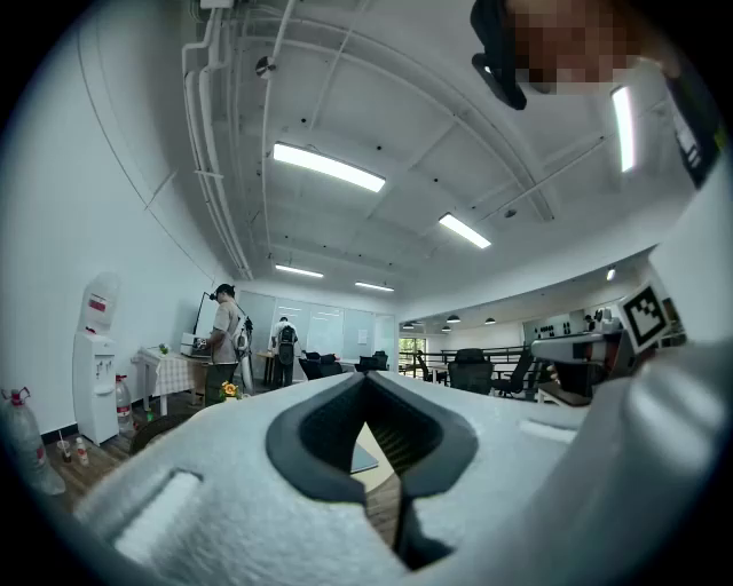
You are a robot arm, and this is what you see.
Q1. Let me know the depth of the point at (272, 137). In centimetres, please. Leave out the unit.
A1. 177.8

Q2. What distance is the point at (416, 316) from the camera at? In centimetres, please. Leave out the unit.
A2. 551.7

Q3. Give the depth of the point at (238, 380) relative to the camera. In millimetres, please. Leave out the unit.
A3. 3317

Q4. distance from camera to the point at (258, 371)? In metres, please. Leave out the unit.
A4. 4.017

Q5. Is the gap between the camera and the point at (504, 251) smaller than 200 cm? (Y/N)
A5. N.

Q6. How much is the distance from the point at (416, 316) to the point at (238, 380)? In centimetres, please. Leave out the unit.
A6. 536.1

